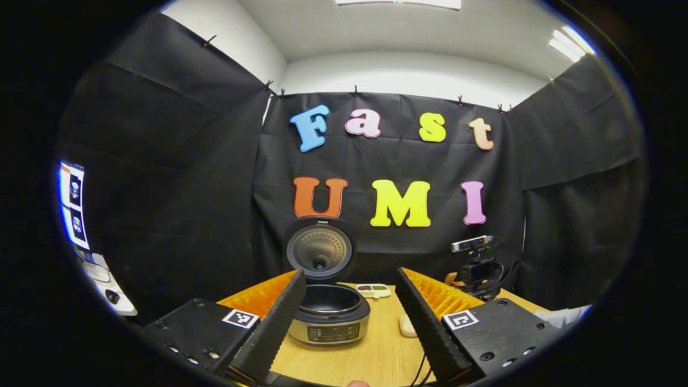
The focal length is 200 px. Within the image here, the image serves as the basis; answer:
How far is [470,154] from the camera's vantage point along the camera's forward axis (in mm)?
976

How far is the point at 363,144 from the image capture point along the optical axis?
1.119m

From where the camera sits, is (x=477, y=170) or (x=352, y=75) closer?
(x=477, y=170)

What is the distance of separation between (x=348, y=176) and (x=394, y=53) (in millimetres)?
1686

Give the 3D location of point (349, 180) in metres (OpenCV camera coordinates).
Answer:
(0.029, -0.080, 1.096)

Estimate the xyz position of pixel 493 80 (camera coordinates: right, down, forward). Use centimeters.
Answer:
(135.5, -118.3, 109.6)

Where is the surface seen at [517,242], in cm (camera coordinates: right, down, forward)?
(97.4, 33.5, 74.7)

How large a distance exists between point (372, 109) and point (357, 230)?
857 mm

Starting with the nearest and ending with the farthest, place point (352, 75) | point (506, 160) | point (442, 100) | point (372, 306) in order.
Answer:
1. point (372, 306)
2. point (506, 160)
3. point (442, 100)
4. point (352, 75)

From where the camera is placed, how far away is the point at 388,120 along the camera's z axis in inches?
44.04

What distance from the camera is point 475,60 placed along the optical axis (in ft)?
3.921

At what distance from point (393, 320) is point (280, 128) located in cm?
132.3

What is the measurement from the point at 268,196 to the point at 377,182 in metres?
0.642

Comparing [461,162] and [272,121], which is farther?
[272,121]

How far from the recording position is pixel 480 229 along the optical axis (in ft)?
2.988

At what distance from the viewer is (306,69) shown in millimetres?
1658

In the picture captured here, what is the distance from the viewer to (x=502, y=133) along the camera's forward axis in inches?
36.12

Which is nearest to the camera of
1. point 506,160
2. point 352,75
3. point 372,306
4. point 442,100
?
point 372,306

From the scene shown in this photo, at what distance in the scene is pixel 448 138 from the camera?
1039 millimetres

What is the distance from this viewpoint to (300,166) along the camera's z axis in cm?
114.2

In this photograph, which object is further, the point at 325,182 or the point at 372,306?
the point at 325,182

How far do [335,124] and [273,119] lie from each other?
0.439 m

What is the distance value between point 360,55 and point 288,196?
1791 mm
